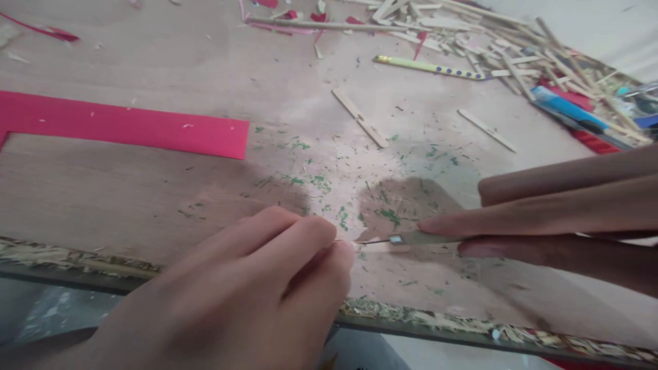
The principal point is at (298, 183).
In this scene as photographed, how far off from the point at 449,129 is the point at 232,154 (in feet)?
0.741

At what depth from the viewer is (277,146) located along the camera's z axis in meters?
0.138

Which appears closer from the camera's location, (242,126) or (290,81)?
(242,126)

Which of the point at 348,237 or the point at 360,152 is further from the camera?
the point at 360,152

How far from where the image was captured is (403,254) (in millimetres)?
132

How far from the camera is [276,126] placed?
142 millimetres

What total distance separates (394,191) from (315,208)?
7.6cm

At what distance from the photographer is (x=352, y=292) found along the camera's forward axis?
119 mm

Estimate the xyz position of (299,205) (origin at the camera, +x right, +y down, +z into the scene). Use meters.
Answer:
(0.001, 0.023, 0.129)

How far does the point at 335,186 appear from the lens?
0.453 feet

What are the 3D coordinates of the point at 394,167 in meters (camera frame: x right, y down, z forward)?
(0.089, -0.020, 0.154)

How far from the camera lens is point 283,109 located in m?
0.148

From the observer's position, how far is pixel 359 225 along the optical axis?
13.3 centimetres

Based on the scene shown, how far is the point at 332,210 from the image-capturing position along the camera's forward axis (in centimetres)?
13.2

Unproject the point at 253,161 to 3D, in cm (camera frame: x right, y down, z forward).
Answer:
(-3.5, -2.3, 13.0)

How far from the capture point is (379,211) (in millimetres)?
139

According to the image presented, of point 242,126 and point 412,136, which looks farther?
point 412,136

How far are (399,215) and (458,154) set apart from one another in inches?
4.53

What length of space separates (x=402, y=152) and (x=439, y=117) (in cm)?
8.1

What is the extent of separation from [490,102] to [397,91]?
0.134 meters

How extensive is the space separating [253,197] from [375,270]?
0.118 m
